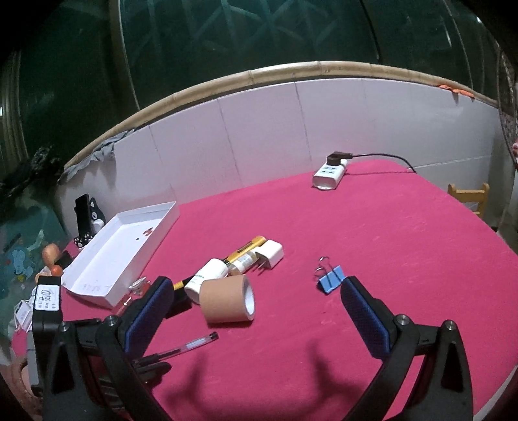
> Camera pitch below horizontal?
30 deg.
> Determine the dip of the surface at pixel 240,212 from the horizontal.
0 deg.
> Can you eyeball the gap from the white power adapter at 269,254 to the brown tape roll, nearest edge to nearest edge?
4.8cm.
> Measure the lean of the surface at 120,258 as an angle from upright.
87 deg.
